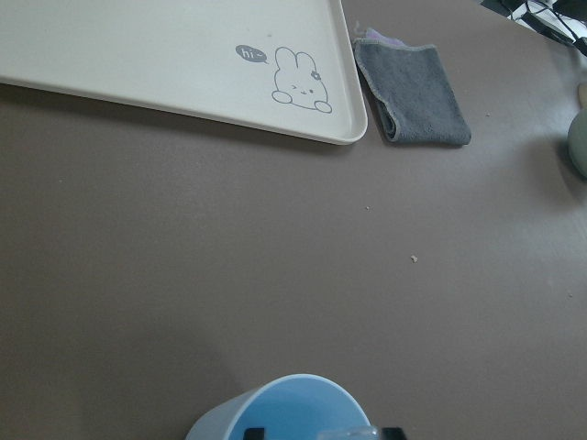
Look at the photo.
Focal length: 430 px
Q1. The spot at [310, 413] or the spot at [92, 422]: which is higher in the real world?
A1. the spot at [310, 413]

